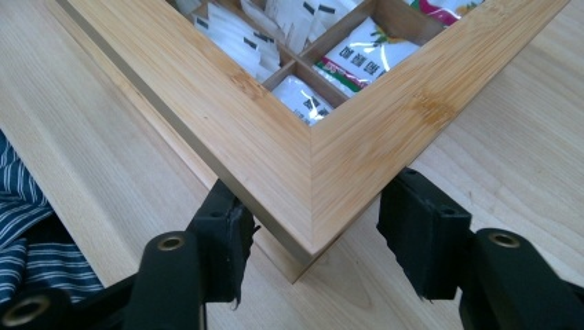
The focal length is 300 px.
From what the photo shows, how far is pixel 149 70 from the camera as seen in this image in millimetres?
86

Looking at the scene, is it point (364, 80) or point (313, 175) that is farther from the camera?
point (364, 80)

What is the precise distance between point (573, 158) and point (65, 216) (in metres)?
0.364

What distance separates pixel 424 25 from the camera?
166 millimetres

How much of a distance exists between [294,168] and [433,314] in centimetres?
16.2

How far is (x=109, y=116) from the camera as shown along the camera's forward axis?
24.3 cm

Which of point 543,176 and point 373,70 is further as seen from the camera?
point 543,176

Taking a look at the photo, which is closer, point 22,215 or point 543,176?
point 543,176

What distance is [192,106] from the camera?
0.082 metres

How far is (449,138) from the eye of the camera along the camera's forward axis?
219 millimetres

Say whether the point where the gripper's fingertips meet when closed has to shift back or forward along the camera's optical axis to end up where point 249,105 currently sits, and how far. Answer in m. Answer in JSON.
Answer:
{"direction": "back", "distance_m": 0.028}

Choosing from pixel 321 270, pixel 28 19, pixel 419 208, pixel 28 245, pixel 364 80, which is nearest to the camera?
pixel 419 208

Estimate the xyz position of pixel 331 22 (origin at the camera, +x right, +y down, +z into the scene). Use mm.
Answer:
(23, -82, 172)

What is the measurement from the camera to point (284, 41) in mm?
174

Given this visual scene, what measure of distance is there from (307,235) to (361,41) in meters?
0.138

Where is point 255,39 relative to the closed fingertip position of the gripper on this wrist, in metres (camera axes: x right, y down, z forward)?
(-0.029, -0.076, 0.052)

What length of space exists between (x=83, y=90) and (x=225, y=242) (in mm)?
258

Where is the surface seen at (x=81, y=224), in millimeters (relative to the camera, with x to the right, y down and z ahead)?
(-150, 43, 213)

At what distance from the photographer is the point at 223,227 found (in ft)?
0.229

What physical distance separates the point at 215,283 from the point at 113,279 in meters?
0.167

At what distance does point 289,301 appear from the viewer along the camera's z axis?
18.7 centimetres

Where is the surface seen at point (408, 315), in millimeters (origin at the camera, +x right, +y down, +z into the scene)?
(71, 92, 181)

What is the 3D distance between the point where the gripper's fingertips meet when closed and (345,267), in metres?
0.103

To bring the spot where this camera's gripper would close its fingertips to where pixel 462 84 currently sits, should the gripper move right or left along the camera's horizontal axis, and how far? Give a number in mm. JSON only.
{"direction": "right", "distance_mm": 45}

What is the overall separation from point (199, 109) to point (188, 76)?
13mm

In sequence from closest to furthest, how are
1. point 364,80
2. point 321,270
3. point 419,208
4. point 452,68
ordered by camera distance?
point 419,208, point 452,68, point 364,80, point 321,270

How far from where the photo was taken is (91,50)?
0.880 ft
